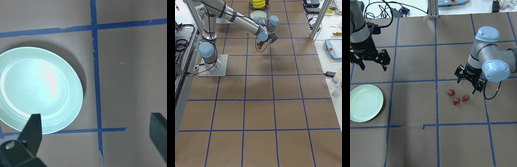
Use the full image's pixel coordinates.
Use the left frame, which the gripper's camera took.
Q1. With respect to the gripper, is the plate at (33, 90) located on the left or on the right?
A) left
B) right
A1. A

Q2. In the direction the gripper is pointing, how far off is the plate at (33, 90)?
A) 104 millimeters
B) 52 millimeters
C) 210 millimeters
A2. C

